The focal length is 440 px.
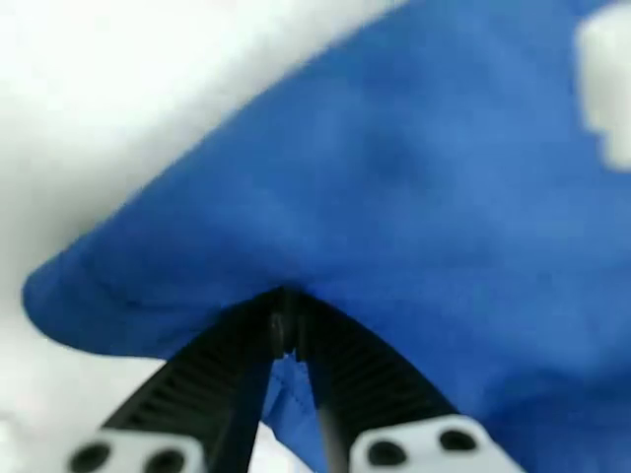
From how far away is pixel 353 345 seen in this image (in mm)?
106

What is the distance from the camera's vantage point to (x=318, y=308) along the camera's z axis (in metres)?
0.121

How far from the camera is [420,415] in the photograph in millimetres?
84

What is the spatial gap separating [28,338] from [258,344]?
0.251 ft

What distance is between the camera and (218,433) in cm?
7.9

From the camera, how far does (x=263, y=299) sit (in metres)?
0.123

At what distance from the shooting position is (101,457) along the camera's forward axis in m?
0.072

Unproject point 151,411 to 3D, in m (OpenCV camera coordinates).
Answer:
(-0.031, 0.033, 0.084)

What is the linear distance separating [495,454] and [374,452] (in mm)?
20

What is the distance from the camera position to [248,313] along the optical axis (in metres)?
0.117

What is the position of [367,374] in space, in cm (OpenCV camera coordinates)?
(1.1, 3.0, 9.5)

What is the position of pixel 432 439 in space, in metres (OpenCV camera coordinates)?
(0.020, 0.034, 0.076)

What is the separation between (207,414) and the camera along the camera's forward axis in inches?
3.30

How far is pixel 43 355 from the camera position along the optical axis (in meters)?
0.136
